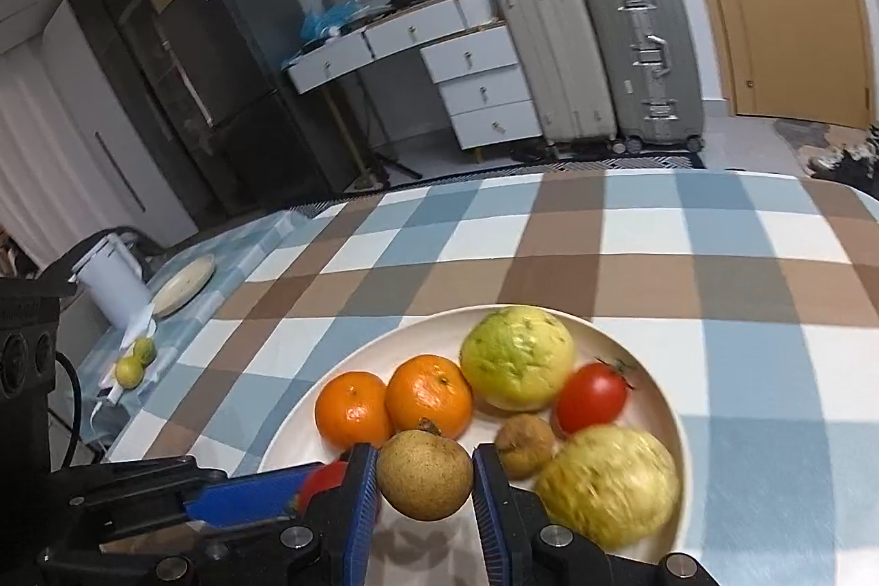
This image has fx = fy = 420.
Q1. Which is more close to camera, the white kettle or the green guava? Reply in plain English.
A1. The green guava is closest.

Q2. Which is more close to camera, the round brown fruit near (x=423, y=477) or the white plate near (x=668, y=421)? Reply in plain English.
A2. The round brown fruit is closest.

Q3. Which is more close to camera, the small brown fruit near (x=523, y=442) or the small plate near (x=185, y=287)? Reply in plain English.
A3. The small brown fruit is closest.

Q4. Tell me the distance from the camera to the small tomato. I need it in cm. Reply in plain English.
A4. I'd estimate 16.5 cm.

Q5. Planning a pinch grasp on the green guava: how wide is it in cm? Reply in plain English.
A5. Around 4.9 cm, I'd say.

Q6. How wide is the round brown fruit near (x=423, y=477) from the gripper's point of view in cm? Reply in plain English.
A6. 2.9 cm, roughly.

